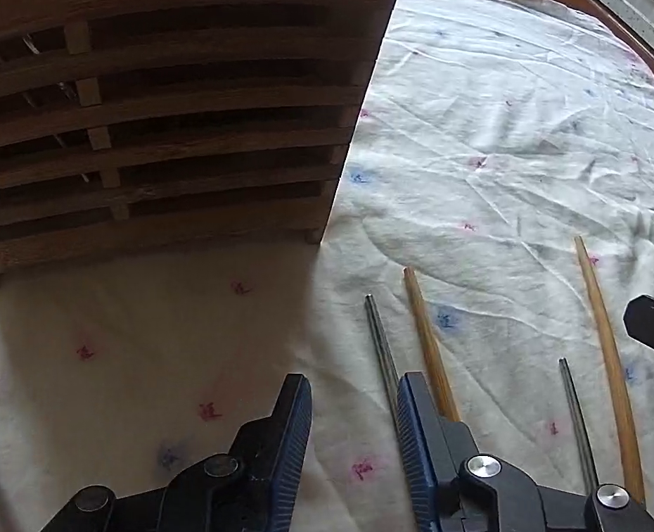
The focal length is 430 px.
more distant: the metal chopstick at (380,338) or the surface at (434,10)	the surface at (434,10)
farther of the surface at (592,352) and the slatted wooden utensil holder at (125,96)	the surface at (592,352)
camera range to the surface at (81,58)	79 mm
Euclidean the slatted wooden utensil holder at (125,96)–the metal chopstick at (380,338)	111 mm
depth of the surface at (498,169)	214 mm
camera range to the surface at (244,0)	81 mm
